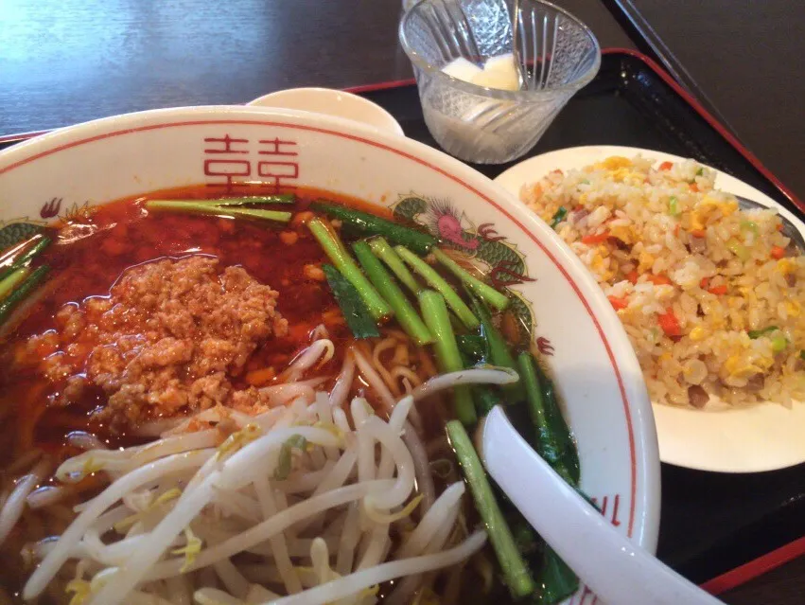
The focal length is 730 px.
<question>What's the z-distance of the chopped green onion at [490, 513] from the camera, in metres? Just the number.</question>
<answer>0.176</answer>
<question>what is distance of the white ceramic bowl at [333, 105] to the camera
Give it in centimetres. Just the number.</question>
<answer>30.1</answer>
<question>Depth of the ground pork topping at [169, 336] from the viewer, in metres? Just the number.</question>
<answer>0.202</answer>
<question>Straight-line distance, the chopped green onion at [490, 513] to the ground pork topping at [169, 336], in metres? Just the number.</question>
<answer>0.098</answer>
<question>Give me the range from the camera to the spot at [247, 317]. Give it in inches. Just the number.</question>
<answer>8.0</answer>
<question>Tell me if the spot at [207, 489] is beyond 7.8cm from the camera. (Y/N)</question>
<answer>Y</answer>
